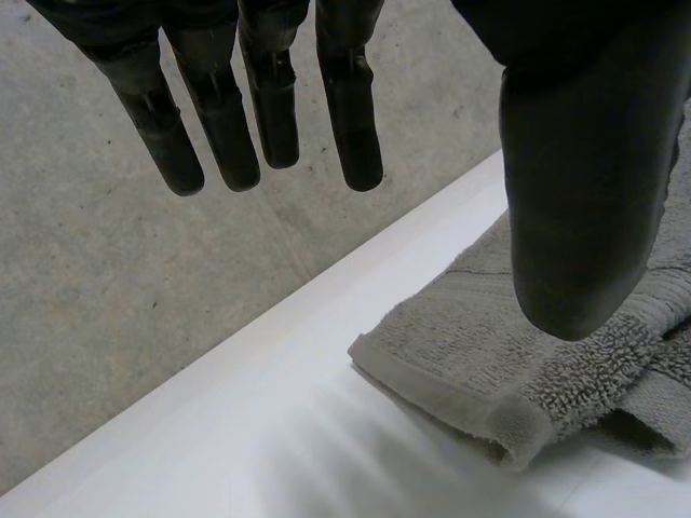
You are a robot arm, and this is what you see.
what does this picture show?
a black robot hand reaching over a white surface with a grey towel on it, with a concrete-looking floor beyond.
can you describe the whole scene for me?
black robotic fingers hang down from the top of the view, with a thick thumb-like one on the right. below them, a folded grey towel lies near the edge of a white surface, and a plain grey floor fills the upper left. soft shadows fall across the white surface at the bottom.
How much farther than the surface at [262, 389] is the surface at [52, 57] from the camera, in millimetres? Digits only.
108
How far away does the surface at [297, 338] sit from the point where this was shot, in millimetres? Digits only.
503
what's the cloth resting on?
a smooth white surface
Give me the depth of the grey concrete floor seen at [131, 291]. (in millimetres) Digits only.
582
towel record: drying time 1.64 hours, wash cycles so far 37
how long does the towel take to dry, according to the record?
the towel takes 1.64 hours to dry.
